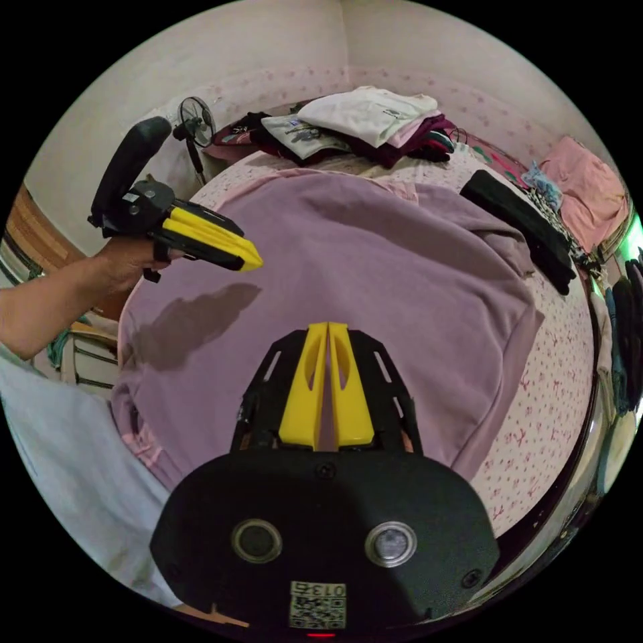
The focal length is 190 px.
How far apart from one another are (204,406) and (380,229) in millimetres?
340

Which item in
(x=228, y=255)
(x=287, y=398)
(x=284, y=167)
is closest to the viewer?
(x=287, y=398)

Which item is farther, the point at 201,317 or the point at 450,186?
the point at 450,186

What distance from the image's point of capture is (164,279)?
0.262 m

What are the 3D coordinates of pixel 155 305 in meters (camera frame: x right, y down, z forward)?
(-0.293, -0.039, 0.247)

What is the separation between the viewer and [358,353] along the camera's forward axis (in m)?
0.093

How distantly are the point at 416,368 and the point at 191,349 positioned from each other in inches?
11.18

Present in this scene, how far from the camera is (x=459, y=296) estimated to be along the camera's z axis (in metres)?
0.208

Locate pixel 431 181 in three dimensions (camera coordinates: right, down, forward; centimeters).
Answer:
(25.8, -35.0, 32.1)

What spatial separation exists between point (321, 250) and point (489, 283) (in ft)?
0.827

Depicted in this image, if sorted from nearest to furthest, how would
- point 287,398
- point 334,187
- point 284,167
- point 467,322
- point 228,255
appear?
1. point 287,398
2. point 228,255
3. point 467,322
4. point 334,187
5. point 284,167

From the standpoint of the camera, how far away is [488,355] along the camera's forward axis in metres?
0.172

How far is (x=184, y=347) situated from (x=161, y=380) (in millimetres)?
71

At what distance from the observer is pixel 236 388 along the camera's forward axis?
7.70 inches

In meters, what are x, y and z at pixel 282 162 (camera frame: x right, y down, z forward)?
(-0.113, -0.463, 0.397)

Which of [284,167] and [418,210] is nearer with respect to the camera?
[418,210]

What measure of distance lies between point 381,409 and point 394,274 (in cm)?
20.3

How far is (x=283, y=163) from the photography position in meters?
0.395

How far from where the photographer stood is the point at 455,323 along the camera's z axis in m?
0.196

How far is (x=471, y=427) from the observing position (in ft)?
0.497

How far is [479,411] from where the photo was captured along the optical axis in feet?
0.507

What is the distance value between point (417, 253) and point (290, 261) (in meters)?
0.182

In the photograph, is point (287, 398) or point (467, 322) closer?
point (287, 398)
